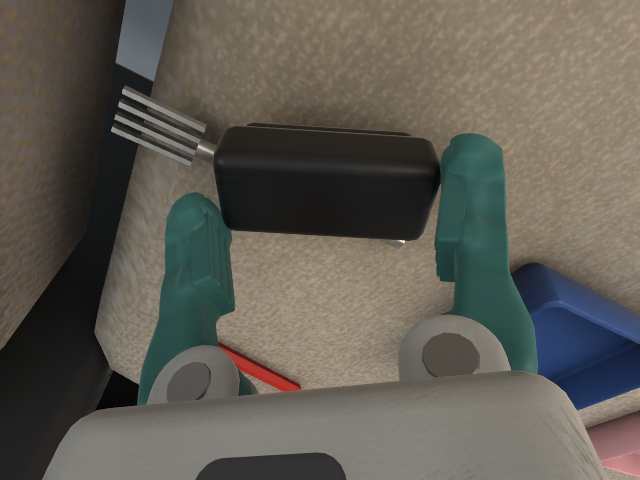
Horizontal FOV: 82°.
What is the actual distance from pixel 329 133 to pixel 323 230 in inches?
1.23

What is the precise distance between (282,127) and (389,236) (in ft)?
0.170

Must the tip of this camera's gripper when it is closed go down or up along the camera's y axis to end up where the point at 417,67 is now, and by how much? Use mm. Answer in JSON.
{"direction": "up", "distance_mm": 43}

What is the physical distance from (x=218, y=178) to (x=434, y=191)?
0.215 ft

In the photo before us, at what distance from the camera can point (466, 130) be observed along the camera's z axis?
14.2 cm

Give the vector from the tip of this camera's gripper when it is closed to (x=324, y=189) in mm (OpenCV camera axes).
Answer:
(-1, 1, -11)

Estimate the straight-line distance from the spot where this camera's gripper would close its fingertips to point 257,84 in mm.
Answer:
50

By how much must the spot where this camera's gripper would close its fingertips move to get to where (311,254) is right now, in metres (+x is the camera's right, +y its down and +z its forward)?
(-0.006, 0.024, 0.069)

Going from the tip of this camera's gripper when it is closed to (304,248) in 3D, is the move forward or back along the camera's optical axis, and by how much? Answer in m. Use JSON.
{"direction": "forward", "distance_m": 0.066}

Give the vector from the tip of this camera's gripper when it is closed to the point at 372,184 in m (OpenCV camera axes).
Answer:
(0.014, 0.000, -0.012)

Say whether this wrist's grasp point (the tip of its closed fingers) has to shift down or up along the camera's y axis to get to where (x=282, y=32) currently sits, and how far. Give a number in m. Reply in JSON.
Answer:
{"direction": "up", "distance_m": 0.053}

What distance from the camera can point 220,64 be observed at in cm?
13.4

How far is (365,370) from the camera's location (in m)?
0.275

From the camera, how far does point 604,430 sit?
325 mm

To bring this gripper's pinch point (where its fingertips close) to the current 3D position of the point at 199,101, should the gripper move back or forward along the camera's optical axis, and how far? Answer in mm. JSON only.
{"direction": "forward", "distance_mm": 23}

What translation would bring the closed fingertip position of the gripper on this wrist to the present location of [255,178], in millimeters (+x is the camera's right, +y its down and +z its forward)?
(-21, -2, -13)

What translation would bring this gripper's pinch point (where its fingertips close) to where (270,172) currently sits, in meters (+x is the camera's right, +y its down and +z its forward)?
(-0.017, -0.004, -0.014)

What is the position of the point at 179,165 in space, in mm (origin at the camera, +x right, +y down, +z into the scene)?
(-63, -33, 165)

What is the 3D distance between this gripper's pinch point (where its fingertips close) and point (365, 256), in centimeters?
7.6

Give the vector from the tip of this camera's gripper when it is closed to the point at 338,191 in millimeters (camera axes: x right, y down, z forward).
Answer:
(4, 1, -10)
